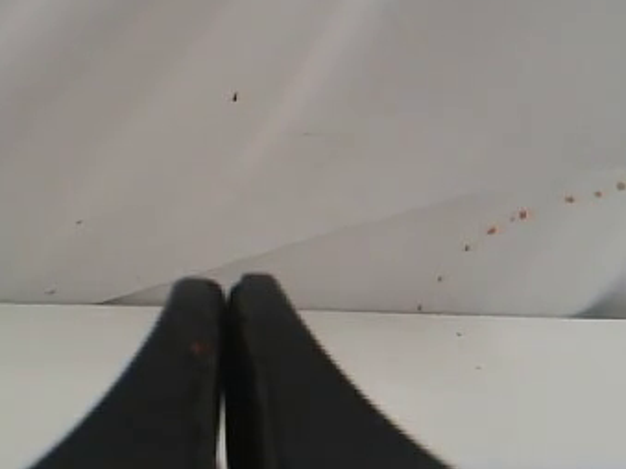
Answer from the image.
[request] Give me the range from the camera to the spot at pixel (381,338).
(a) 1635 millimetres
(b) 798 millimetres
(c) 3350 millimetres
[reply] b
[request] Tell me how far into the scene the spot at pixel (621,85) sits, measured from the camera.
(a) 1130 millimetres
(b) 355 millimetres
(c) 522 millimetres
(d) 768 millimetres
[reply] d
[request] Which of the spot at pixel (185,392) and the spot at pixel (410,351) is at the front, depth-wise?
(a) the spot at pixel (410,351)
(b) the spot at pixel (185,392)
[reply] b
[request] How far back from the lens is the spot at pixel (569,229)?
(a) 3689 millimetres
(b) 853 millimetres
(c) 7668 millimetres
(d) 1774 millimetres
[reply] b
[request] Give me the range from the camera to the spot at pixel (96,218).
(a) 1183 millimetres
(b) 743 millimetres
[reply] b
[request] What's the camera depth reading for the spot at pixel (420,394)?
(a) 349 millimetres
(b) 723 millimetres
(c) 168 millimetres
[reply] b
